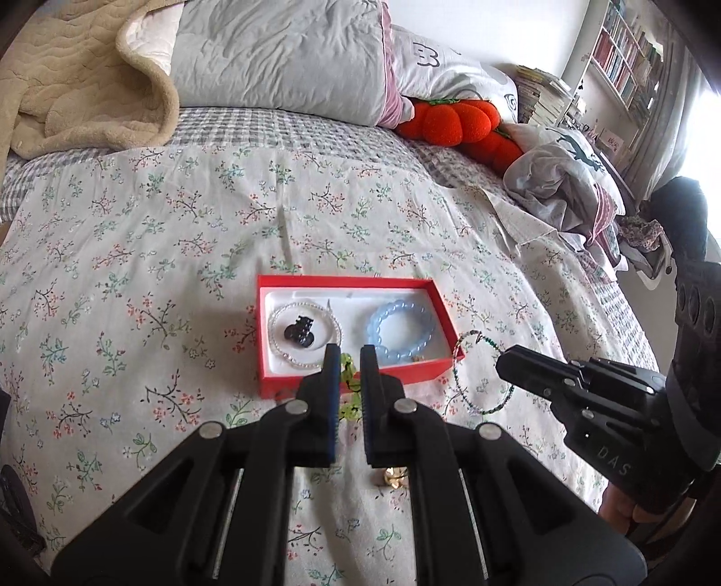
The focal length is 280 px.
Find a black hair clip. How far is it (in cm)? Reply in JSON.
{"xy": [300, 331], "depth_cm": 21.0}
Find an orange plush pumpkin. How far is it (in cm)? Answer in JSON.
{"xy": [451, 117], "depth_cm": 65.6}
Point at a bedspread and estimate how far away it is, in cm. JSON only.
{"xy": [135, 271], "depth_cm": 24.7}
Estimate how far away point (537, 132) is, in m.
0.66
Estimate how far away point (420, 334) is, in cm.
25.5
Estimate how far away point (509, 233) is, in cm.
50.6
